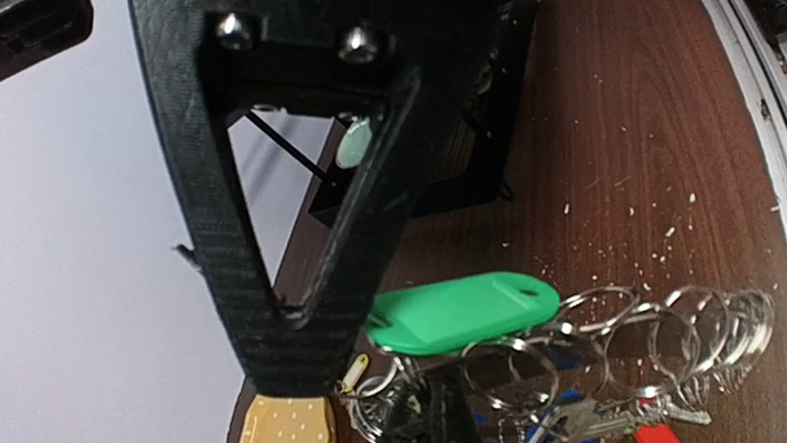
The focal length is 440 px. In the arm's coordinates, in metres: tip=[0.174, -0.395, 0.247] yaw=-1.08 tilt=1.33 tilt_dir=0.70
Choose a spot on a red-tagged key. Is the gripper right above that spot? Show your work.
Red-tagged key: at (660, 442)
Going straight down, the gripper lands at: (430, 392)
Gap right in the image ≈ 0.000 m
Gap up in the image ≈ 0.006 m (as if seen from straight overhead; perspective puts the point's pixel below the landing spot)
Image right, in the arm's axes = (cos(yaw), sin(yaw)) = (cos(-1.08), sin(-1.08)) = (0.471, -0.882)
Image up, in the arm's axes = (-sin(yaw), cos(yaw)) = (0.882, 0.471)
Move = gap right × image right + gap up × image up = 0.000 × (0.471, -0.882) + 0.006 × (0.882, 0.471) = (0.005, 0.003) m
New position = tip + move = (0.174, -0.395) + (0.005, 0.003) = (0.179, -0.392) m
Distance to move = √(0.005² + 0.003²) = 0.006 m
Lined up (within 0.02 m)? 0.006 < 0.02, so yes
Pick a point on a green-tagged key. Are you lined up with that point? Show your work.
Green-tagged key: at (432, 319)
Going straight down, the gripper lands at: (430, 392)
Gap right in the image ≈ 0.010 m
Gap up in the image ≈ 0.012 m
Image right, in the arm's axes = (cos(yaw), sin(yaw)) = (cos(-1.08), sin(-1.08)) = (0.471, -0.882)
Image up, in the arm's axes = (-sin(yaw), cos(yaw)) = (0.882, 0.471)
Move = gap right × image right + gap up × image up = 0.010 × (0.471, -0.882) + 0.012 × (0.882, 0.471) = (0.015, -0.003) m
New position = tip + move = (0.174, -0.395) + (0.015, -0.003) = (0.189, -0.398) m
Distance to move = √(0.015² + (-0.003)²) = 0.015 m
Lined up (within 0.02 m)? 0.015 < 0.02, so yes
